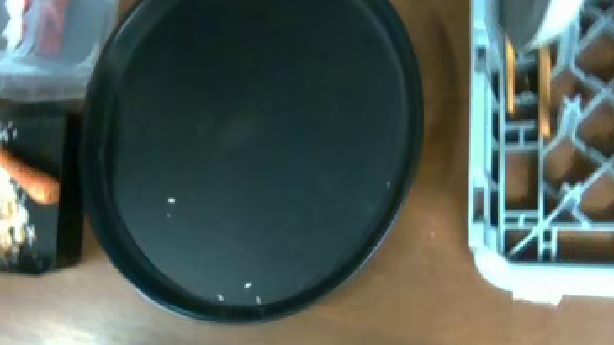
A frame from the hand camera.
Query: Does pixel (x=476, y=86) lie farther from the camera than pixel (x=69, y=224)?
Result: no
Query: i need the depth for pixel (x=128, y=59)
Give it in inches.
Result: 23.4
Query: Which one is farther, camera-wise: pixel (x=352, y=297) or pixel (x=552, y=238)?
Result: pixel (x=352, y=297)
Query: Pixel (x=439, y=276) is it farther from camera than pixel (x=10, y=234)?
Result: no
